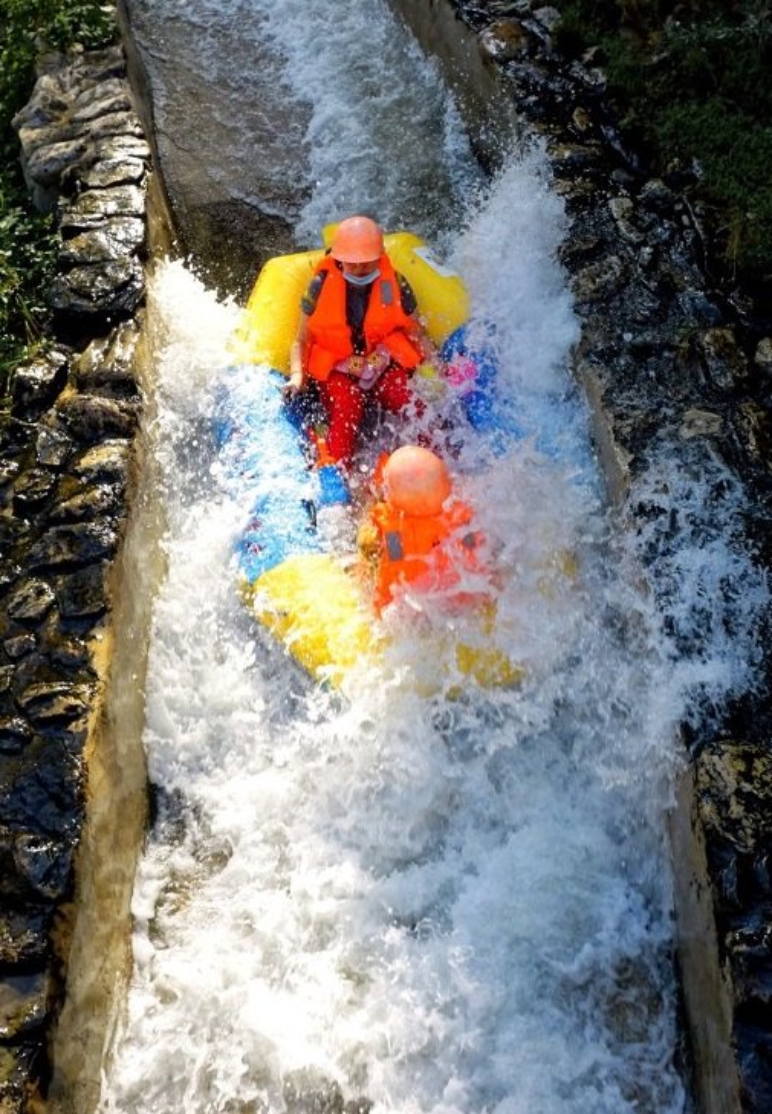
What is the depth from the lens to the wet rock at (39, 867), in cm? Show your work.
Opposite edges: (45, 836), (46, 899)
Physical span parallel to the image plane: about 22.2 cm
Apparent span = sqrt((46 - 45)^2 + (899 - 836)^2) = 63 px
Focal length: about 950 px
Distance from the camera = focal length * physical span / apparent span = 950 * 22.2 / 63 = 334.8 cm
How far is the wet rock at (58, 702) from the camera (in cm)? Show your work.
Opposite edges: (17, 703), (91, 697)
Physical span parallel to the image plane: about 29.5 cm
Apparent span = sqrt((91 - 17)^2 + (703 - 697)^2) = 74 px
Distance from the camera = focal length * physical span / apparent span = 950 * 29.5 / 74 = 378.7 cm
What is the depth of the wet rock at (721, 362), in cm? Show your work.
Opposite edges: (707, 330), (735, 386)
Physical span parallel to the image plane: about 31.6 cm
Apparent span = sqrt((735 - 707)^2 + (386 - 330)^2) = 63 px
Distance from the camera = focal length * physical span / apparent span = 950 * 31.6 / 63 = 476.5 cm
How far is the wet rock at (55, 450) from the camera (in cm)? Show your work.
Opposite edges: (52, 427), (52, 468)
Physical span parallel to the image plane: about 19.9 cm
Apparent span = 468 - 427 = 41 px
Distance from the camera = focal length * physical span / apparent span = 950 * 19.9 / 41 = 461.1 cm
